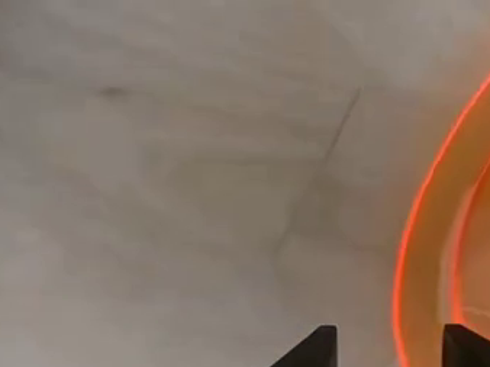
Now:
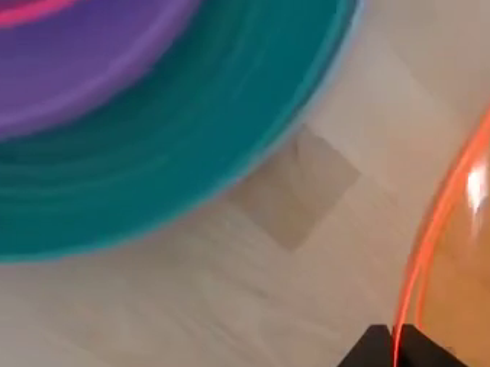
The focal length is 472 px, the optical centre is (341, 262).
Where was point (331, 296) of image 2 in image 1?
[298, 71]
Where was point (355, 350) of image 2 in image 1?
on the gripper
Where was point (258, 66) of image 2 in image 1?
out of view
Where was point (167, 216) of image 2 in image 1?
out of view
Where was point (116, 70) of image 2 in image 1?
out of view
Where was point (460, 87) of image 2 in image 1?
out of view
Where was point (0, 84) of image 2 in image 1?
out of view
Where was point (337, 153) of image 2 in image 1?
out of view
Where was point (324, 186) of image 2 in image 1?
out of view
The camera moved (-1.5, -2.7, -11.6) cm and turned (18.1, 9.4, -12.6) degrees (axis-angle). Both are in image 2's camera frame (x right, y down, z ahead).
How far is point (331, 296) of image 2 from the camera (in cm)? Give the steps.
In image 1: (298, 71)
Lens distortion: small
With the camera's turn undone = (298, 71) rotated by (-18.1, -9.4, 12.6) degrees = (249, 214)
Shift in x = 249 − 331 = -82 px
Pixels from centre = 249 − 341 = -92 px
Depth = (focal length × move right − pixels from centre × move ahead) ÷ shift = (472 × (-1.5) − (-92) × (-11.6)) ÷ (-82) = (-708 − 1067.2) ÷ (-82) = -1775.2 ÷ (-82) = 21.6 cm
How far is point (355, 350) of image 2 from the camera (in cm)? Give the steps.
In image 1: it moves with the camera, so can't triangulate
Depth by eye ≈ 9.0 cm
